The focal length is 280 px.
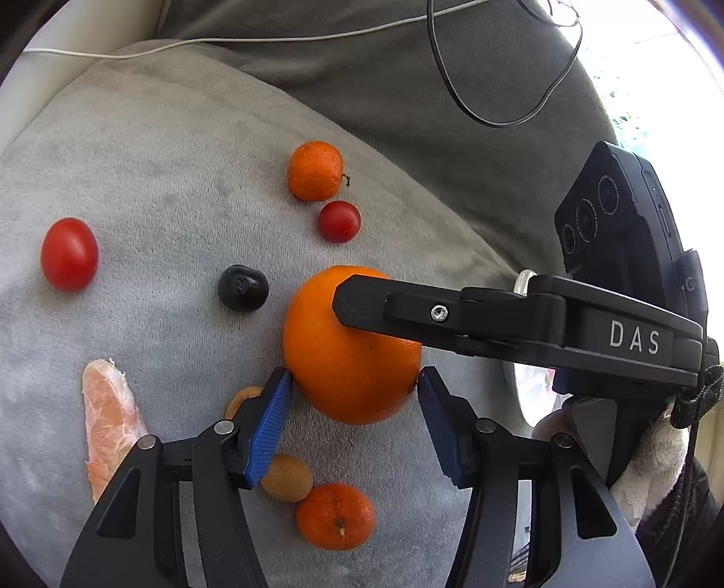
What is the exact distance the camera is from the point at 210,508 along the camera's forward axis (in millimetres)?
43

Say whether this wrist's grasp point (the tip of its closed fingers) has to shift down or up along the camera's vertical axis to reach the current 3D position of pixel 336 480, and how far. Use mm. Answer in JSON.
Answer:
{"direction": "down", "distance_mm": 68}

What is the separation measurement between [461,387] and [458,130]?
22.0cm

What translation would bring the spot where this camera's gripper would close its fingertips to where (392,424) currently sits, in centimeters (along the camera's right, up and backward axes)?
(2.3, -4.4, -3.4)

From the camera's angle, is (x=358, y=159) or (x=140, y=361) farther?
(x=358, y=159)

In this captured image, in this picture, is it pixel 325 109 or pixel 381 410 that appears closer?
pixel 381 410

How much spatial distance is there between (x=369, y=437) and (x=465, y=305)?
11.7 centimetres

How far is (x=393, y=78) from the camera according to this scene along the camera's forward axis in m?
0.169

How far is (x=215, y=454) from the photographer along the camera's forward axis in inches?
2.37

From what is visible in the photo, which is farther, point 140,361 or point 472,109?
point 472,109

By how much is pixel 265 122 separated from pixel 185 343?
0.143 m

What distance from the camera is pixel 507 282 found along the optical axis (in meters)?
0.284

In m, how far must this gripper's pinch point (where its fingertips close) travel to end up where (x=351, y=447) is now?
0.052

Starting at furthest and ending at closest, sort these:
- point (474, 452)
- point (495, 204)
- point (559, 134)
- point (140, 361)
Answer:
point (495, 204)
point (559, 134)
point (140, 361)
point (474, 452)

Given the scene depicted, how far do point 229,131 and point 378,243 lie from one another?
123 millimetres

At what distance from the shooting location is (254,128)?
0.143m

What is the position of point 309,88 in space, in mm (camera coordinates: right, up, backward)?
(-41, 180, -184)

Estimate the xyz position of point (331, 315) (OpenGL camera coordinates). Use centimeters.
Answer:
(-1.0, -0.5, -10.5)

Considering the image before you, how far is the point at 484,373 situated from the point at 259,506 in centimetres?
21.4

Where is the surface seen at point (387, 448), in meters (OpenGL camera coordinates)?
(0.019, -0.094, -0.158)

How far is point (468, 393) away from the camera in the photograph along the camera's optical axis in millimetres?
214

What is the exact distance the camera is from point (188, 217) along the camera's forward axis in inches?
4.55

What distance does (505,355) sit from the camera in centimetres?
6.2

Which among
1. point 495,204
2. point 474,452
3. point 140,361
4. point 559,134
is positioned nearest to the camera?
point 474,452

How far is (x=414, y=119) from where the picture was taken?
200mm

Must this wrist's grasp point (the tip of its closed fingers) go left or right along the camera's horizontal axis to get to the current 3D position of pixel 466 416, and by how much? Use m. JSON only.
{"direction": "right", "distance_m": 0.035}

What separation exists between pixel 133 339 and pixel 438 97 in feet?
0.851
